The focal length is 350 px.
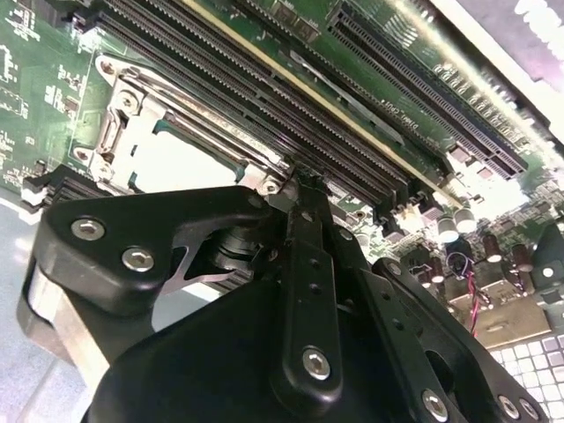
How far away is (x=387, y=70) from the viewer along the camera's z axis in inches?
4.32

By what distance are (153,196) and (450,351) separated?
0.289 feet

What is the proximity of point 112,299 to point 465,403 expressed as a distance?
8.2cm

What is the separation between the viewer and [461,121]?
0.117 metres

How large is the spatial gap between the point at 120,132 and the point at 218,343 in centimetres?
11.9

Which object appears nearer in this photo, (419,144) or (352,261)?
(352,261)

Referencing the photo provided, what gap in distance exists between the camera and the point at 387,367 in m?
0.070

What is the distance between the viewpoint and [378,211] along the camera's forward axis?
15.6 cm

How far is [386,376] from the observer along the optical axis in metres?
0.070

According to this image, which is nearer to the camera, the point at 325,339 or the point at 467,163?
the point at 325,339

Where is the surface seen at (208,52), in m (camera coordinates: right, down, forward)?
(-0.025, -0.056, 0.123)

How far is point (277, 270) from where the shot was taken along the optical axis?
9.6 centimetres

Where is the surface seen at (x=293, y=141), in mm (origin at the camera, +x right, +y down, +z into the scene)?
(6, -28, 144)

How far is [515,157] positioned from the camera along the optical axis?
124 mm

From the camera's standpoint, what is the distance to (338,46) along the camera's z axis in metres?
0.117

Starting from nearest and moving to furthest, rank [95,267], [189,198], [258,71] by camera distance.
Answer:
[95,267]
[189,198]
[258,71]

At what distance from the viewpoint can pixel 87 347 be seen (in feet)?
0.212

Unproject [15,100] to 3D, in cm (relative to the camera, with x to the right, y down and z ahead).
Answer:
(-11.9, -5.0, 15.6)

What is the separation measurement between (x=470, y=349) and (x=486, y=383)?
0.011 m

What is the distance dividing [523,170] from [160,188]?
0.500 ft

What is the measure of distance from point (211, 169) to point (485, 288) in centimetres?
14.3

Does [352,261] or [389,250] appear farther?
[389,250]

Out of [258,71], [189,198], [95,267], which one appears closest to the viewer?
[95,267]
